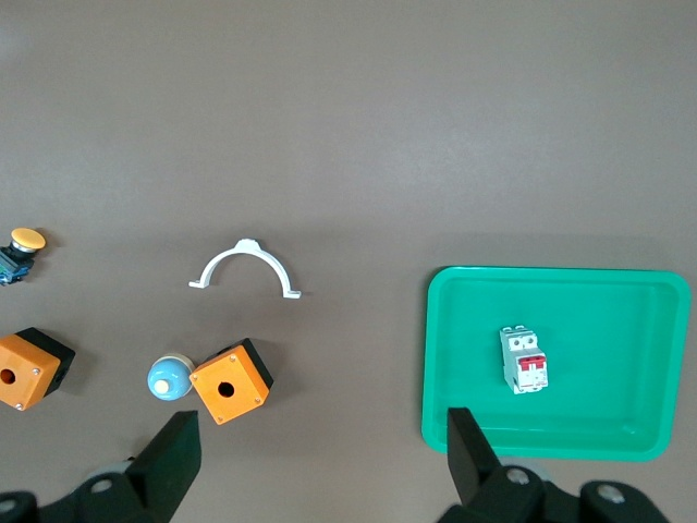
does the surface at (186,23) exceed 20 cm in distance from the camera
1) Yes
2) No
1)

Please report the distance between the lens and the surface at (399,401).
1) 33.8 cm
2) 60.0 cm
2)

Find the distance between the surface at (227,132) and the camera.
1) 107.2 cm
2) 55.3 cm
2)

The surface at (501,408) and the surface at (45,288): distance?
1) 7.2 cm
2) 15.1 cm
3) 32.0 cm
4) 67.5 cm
4)

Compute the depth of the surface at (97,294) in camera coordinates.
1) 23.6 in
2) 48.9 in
1)

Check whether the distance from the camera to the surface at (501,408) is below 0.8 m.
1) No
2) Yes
2)

